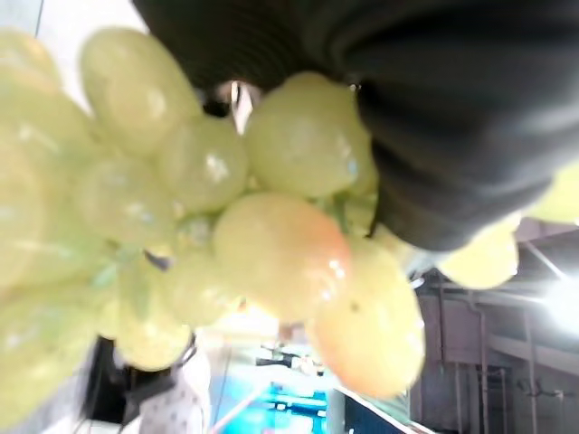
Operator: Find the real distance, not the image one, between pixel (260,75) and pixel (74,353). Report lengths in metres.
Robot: Around 0.086 m
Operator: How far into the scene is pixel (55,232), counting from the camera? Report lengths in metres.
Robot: Around 0.071 m
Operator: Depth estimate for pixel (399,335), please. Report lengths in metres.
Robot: Around 0.074 m
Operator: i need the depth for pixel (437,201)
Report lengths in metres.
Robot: Around 0.062 m
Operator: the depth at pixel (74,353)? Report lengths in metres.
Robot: Around 0.075 m
